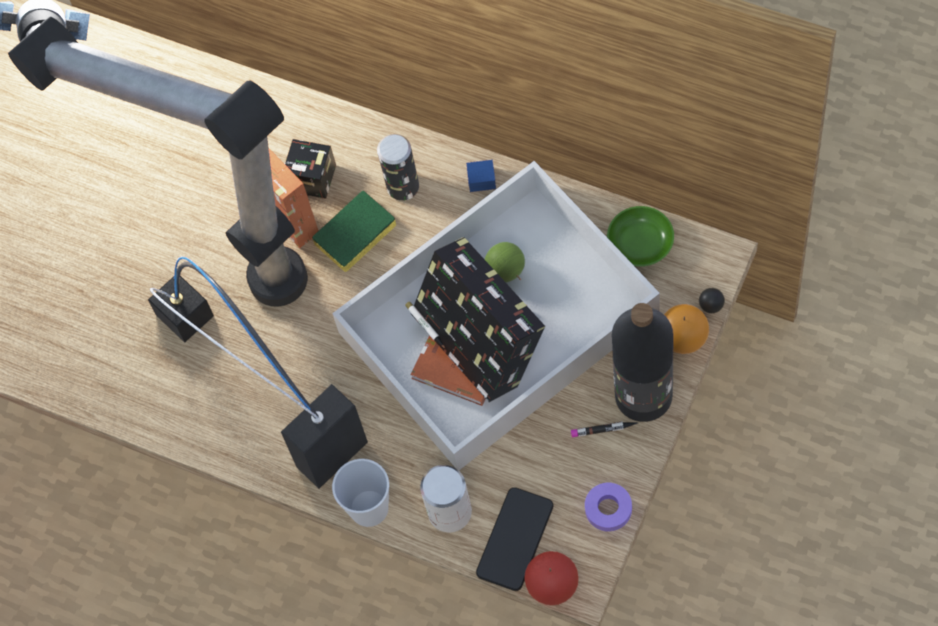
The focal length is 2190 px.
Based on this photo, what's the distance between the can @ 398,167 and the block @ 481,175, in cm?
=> 15 cm
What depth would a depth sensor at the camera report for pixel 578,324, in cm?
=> 339 cm
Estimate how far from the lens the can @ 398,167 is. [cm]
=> 339 cm
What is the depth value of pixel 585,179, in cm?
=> 414 cm
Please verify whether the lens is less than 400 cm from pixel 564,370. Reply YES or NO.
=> YES
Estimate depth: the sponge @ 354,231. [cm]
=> 346 cm
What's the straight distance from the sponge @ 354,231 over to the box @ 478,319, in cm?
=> 31 cm
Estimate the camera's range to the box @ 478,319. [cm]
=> 326 cm
